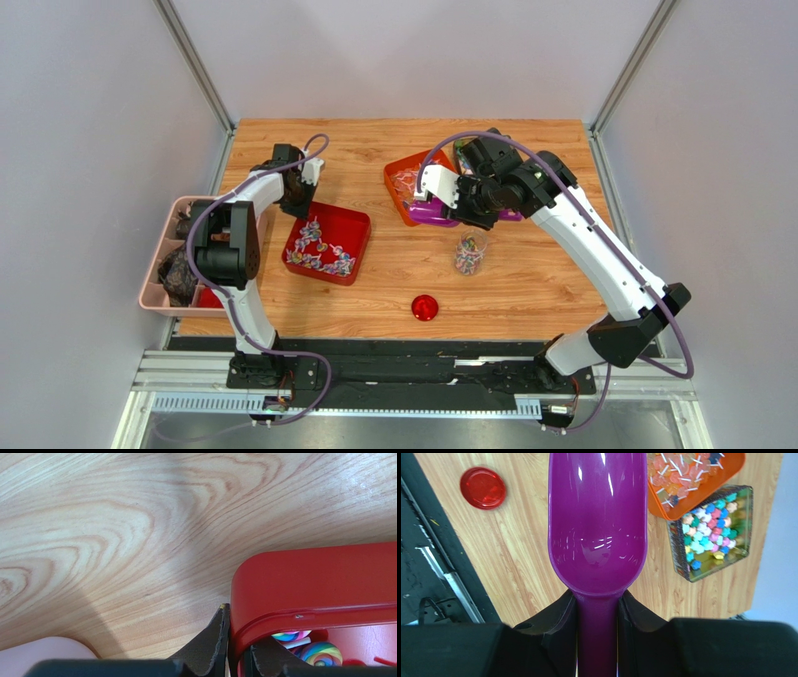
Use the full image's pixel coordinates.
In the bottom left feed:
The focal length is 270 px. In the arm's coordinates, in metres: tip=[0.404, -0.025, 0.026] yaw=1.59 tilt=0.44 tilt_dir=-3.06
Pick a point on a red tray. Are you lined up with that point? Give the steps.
Red tray: pixel (365, 576)
Spot straight below the gripper: (237, 598)
Offset right in the picture ≈ 0.055 m
Offset up in the picture ≈ 0.035 m
Picture right, in the arm's axes = (cos(yaw), sin(yaw)) = (cos(1.59), sin(1.59)) = (-0.019, 1.000)
Picture up, in the arm's axes = (-sin(yaw), cos(yaw)) = (-1.000, -0.019)
Move = offset right × picture right + offset up × picture up = 0.055 × (-0.019, 1.000) + 0.035 × (-1.000, -0.019) = (-0.036, 0.054) m
Goal = tip + move = (0.404, -0.025) + (-0.036, 0.054) = (0.368, 0.029) m
Distance to move = √((-0.036)² + 0.054²) = 0.065 m
Lined up (within 0.02 m)? 0.065 ≥ 0.02, so no
